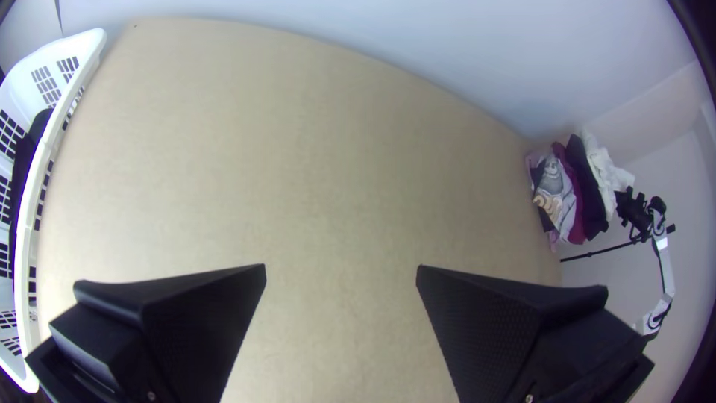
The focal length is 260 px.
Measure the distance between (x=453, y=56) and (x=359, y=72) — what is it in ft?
1.04

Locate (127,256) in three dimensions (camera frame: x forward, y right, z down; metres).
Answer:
(0.200, -0.225, 0.053)

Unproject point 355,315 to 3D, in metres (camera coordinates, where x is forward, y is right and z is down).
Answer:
(0.291, 0.019, 0.131)

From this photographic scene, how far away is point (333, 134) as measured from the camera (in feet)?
1.15

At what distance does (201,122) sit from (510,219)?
2.045ft

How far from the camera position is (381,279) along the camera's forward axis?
12.57 inches

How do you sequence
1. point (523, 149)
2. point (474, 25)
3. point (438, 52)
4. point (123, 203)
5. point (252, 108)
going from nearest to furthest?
1. point (123, 203)
2. point (252, 108)
3. point (474, 25)
4. point (438, 52)
5. point (523, 149)

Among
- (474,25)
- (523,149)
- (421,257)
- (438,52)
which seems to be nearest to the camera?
(421,257)

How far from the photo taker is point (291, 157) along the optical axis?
0.31m

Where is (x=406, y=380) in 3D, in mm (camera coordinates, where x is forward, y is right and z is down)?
(292, 94, 244)

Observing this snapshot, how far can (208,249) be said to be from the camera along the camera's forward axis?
24.3cm

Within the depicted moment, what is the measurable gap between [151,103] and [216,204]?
6.81 inches

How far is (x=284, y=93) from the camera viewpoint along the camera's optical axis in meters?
0.34

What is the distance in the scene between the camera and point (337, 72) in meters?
0.39

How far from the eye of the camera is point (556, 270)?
0.59 m

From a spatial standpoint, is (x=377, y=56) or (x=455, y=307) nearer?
(x=455, y=307)

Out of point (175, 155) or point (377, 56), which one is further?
point (377, 56)

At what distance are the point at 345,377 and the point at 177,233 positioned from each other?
0.837 feet

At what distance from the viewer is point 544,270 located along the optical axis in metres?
0.54

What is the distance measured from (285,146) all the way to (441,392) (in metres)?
0.44

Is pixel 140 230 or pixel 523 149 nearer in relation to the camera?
pixel 140 230

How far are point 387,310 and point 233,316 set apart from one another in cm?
27.0

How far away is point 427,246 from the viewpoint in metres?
0.37
